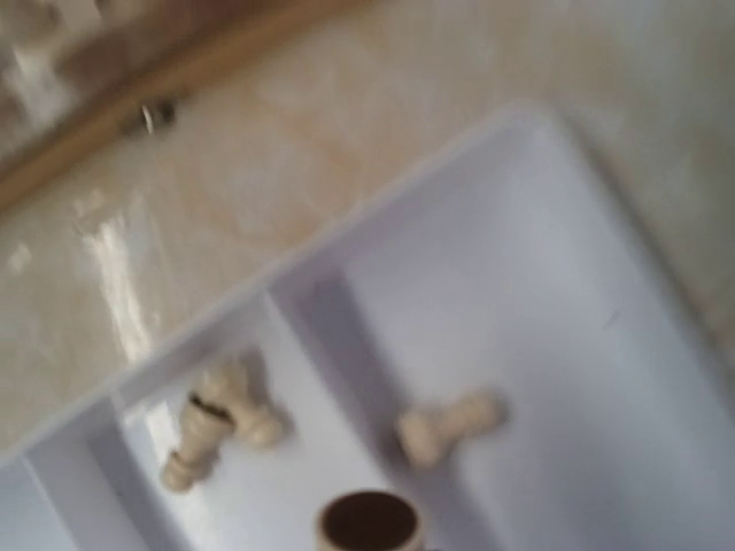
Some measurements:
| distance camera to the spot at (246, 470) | 166 mm. |
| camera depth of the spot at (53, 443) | 152 mm. |
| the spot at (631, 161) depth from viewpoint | 170 mm. |
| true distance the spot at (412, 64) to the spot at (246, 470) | 134 mm. |
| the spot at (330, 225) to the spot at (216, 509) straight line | 92 mm. |
